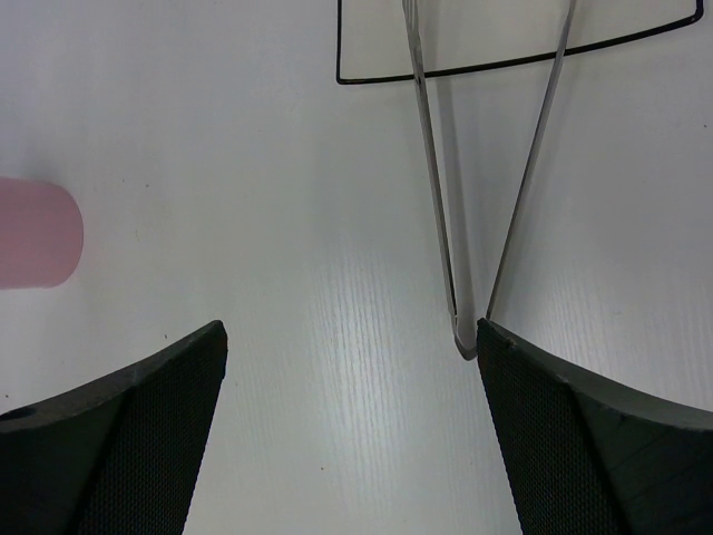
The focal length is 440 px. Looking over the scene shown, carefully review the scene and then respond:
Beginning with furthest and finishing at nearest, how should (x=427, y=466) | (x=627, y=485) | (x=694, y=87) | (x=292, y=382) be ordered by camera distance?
(x=292, y=382) → (x=427, y=466) → (x=694, y=87) → (x=627, y=485)

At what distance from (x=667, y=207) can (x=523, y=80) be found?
0.119 metres

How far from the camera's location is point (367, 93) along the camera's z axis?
321mm

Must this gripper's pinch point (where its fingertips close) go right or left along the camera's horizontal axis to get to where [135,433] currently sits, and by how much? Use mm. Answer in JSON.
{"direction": "left", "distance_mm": 43}

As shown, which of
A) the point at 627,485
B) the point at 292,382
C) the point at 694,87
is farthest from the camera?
the point at 292,382

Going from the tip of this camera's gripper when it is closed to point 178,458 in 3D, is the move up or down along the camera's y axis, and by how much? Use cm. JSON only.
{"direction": "down", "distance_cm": 2.7}

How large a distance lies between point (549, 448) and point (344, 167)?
0.870ft

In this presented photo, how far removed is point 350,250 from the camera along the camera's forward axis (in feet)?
1.072

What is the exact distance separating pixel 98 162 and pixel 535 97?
38.4 cm

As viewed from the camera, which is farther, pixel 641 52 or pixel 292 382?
pixel 292 382

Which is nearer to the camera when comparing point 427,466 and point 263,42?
point 427,466

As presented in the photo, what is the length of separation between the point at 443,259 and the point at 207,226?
20.0 centimetres

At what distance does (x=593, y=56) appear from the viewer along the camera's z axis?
271 mm

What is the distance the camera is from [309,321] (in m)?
0.339

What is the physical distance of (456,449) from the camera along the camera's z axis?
302mm

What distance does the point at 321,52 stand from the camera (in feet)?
1.092

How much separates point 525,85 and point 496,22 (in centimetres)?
4.7

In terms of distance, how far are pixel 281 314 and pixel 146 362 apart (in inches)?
9.53

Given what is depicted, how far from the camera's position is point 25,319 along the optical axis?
0.449 m

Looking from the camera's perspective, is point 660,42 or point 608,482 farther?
point 660,42

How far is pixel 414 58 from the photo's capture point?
0.306 m

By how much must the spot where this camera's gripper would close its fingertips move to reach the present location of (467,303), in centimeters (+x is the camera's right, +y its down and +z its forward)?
(7.9, 0.3, 14.9)

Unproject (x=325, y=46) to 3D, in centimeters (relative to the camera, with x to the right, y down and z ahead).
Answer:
(-2.2, -17.0, 33.2)

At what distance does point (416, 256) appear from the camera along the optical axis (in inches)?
12.21

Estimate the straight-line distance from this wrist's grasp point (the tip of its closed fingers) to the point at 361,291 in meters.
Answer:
0.175

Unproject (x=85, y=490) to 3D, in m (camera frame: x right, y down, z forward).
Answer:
(-0.045, 0.037, 0.072)

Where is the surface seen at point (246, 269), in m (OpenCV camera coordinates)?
(-0.088, 0.000, 0.357)
